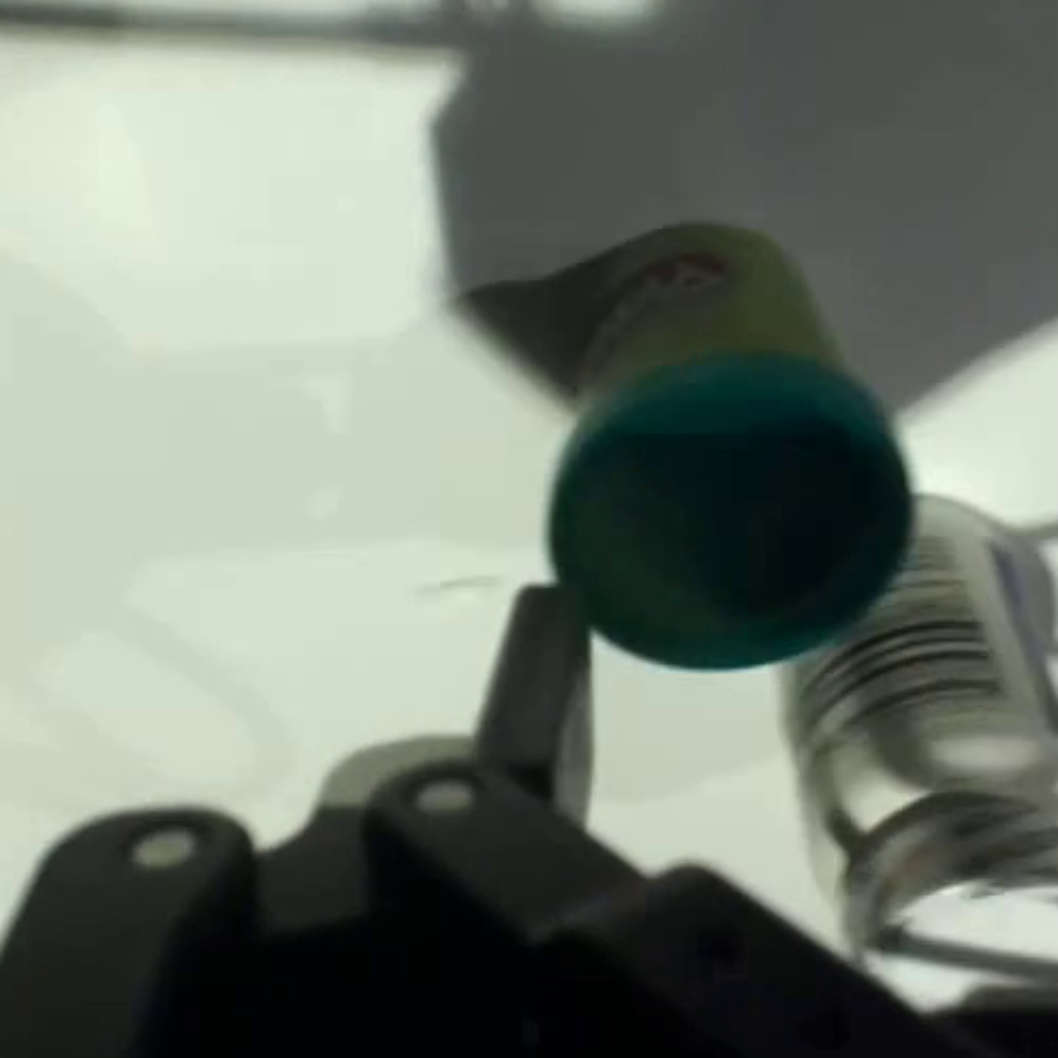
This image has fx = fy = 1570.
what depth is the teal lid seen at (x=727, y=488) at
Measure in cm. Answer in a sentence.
Relative to the camera, the teal lid seen at (x=727, y=488) sits at a depth of 21 cm.
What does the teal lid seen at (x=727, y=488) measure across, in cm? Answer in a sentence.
Edge to edge, the teal lid seen at (x=727, y=488) spans 5 cm.
